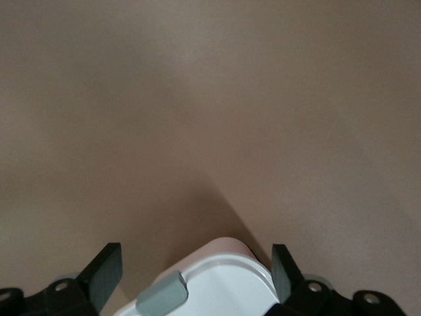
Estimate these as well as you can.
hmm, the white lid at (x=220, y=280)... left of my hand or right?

right

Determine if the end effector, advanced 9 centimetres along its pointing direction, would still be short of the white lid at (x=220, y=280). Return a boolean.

True

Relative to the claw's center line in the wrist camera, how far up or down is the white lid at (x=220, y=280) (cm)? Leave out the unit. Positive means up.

-8.4

